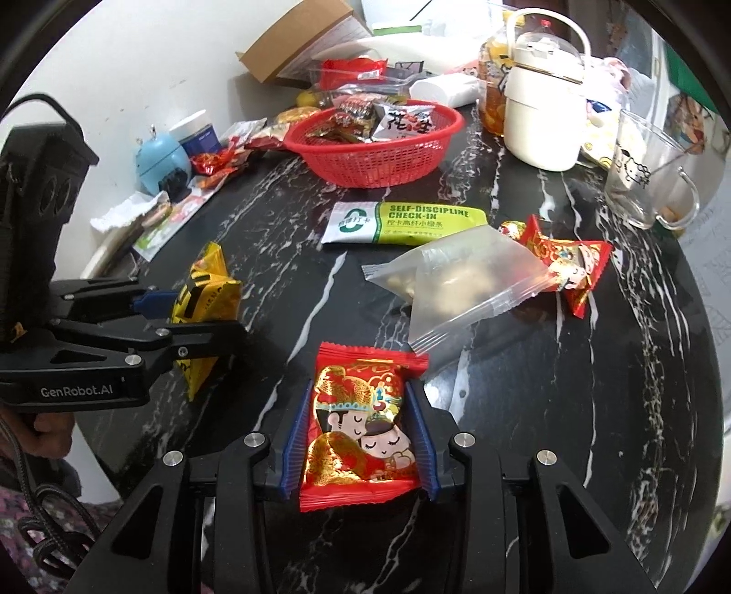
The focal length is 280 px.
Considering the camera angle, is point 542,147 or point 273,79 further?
point 273,79

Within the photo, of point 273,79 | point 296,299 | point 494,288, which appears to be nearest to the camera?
point 494,288

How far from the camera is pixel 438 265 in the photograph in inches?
5.49

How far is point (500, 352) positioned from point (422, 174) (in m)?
0.177

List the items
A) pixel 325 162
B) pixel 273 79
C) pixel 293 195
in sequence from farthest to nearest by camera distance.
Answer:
pixel 273 79
pixel 293 195
pixel 325 162

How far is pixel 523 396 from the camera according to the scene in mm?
124

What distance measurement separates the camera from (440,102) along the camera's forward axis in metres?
0.359

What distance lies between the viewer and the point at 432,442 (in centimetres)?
7.6

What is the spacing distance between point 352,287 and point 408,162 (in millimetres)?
120

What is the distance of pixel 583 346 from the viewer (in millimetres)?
130

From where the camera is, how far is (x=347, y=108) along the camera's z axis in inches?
9.29

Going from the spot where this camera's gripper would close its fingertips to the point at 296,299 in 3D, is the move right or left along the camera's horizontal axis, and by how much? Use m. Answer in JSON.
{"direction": "left", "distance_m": 0.044}

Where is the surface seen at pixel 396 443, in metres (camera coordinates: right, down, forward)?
(0.013, 0.047, 0.093)

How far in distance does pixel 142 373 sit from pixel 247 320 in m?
0.107

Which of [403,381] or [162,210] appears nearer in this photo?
[403,381]

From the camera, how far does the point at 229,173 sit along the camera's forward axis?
320 millimetres

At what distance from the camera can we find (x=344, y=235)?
0.663 feet

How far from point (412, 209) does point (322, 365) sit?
14.7 centimetres

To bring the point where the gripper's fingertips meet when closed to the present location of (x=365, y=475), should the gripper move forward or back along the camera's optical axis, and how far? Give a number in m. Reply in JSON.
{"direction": "back", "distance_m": 0.039}

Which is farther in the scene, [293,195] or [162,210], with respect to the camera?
[162,210]

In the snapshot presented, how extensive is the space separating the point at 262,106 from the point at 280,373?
67.0 cm

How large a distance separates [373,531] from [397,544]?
0.043 feet

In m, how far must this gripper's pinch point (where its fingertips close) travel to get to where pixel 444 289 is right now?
0.063

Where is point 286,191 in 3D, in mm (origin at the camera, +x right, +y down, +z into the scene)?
(-79, -131, 278)

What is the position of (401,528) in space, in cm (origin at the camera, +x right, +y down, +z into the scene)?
(1.9, 9.9, 10.0)

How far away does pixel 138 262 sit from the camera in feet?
0.881

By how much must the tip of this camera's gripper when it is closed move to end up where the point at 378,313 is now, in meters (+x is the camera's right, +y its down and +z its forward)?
(0.011, -0.036, 0.040)
